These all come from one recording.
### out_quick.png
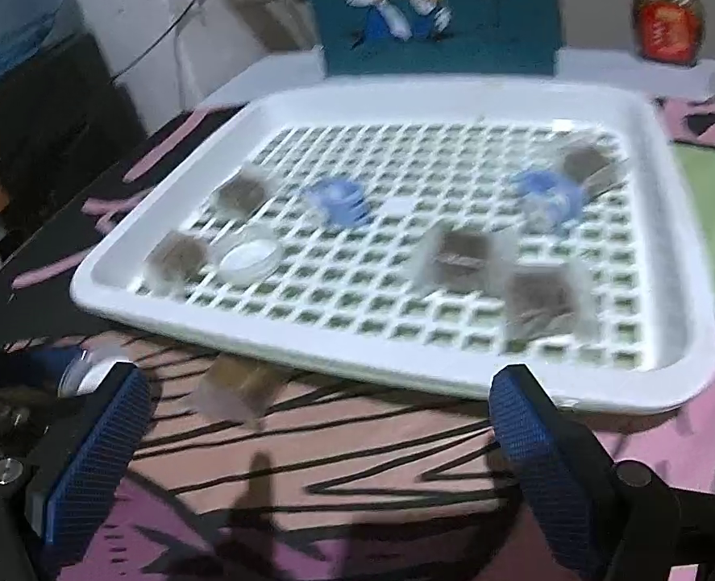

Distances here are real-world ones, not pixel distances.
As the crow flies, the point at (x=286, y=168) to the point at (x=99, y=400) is 27.4 cm.
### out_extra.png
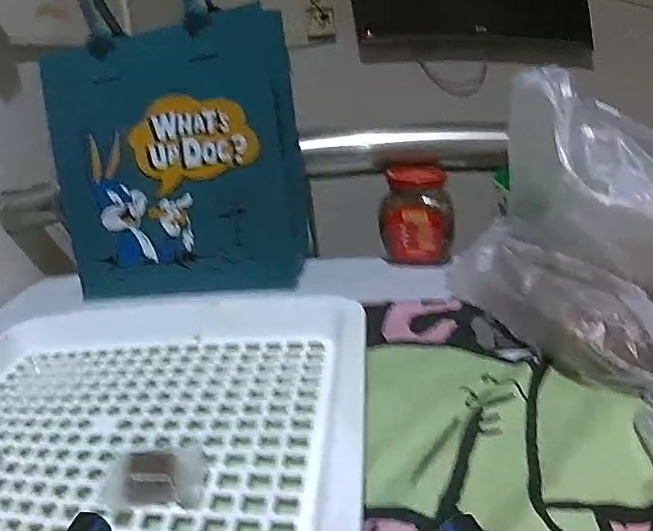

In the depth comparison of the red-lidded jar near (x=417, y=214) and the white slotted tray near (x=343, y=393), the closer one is the white slotted tray.
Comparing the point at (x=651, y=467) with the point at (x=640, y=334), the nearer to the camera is the point at (x=651, y=467).
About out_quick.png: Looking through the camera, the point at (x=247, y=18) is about 62.7 cm away.
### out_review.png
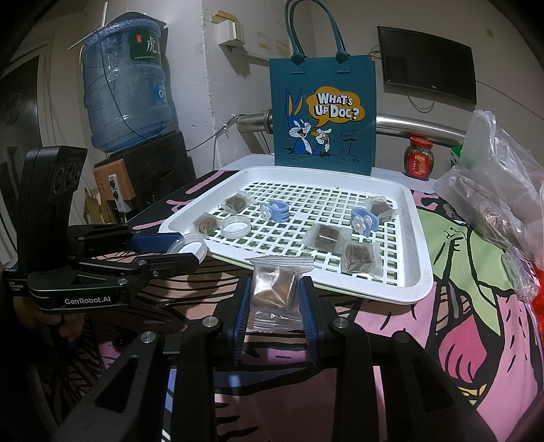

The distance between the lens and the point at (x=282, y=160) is 54.0 cm.
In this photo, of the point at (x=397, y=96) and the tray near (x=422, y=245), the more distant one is the point at (x=397, y=96).
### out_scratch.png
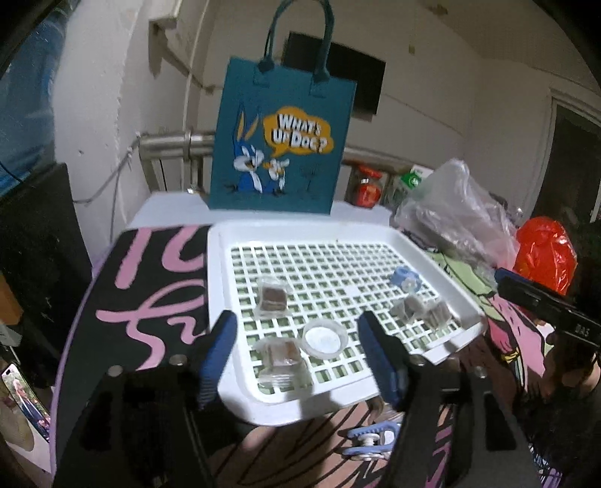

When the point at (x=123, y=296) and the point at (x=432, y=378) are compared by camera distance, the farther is the point at (x=123, y=296).
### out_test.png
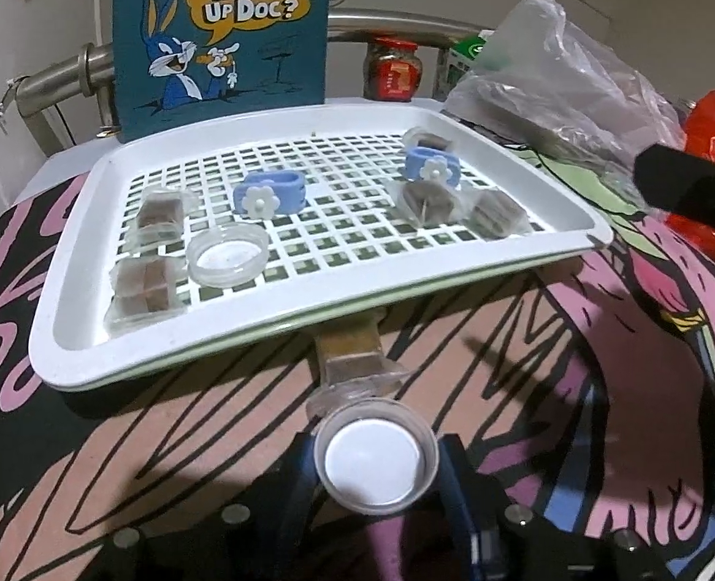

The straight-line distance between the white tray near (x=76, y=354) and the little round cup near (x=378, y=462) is 11.5 cm.
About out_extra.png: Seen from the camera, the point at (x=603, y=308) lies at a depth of 30.2 cm.
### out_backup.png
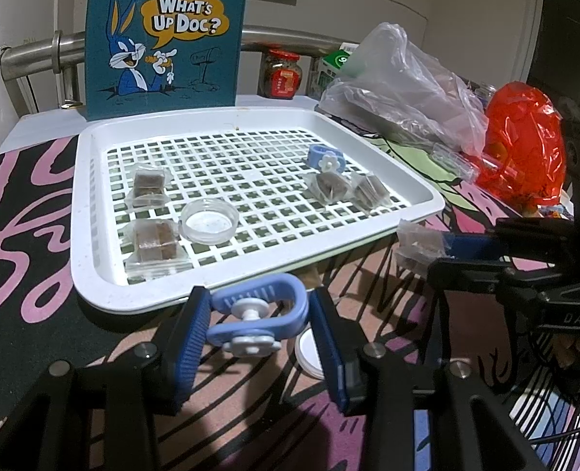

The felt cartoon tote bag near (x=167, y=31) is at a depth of 35.1 cm.
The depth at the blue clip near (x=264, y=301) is 11.6 cm.
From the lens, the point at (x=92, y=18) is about 26.4 cm away.
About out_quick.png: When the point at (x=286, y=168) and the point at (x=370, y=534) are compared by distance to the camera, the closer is the point at (x=370, y=534).
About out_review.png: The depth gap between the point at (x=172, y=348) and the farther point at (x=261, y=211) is 22.5 cm.
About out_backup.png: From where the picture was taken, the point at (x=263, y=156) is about 31.5 cm away.
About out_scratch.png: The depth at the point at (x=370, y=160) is 57.8 cm.
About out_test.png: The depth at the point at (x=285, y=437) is 12.8 cm.
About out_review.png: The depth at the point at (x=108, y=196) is 45.2 cm.
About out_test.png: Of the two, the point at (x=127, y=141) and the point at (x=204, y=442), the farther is the point at (x=127, y=141).
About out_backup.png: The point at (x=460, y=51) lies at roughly 181.6 cm from the camera.
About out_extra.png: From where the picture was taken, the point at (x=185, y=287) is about 53.2 cm away.
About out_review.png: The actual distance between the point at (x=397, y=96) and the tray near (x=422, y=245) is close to 152.3 cm.
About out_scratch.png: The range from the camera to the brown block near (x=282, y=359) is 16.0 cm.
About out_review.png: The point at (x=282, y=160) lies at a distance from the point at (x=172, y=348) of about 53.1 cm.
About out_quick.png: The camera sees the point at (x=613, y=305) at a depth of 20.1 cm.
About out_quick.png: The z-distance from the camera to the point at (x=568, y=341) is 19.3 cm.
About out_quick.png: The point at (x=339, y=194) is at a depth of 27.4 cm.
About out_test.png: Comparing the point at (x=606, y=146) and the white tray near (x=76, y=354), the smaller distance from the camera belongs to the white tray near (x=76, y=354).
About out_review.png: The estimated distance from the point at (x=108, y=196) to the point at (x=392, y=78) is 170.8 cm.
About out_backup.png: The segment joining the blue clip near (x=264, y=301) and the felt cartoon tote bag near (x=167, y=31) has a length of 45.1 cm.
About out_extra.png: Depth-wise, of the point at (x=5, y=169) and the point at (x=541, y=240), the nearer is the point at (x=541, y=240).
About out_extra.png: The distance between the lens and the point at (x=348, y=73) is 155.6 cm.
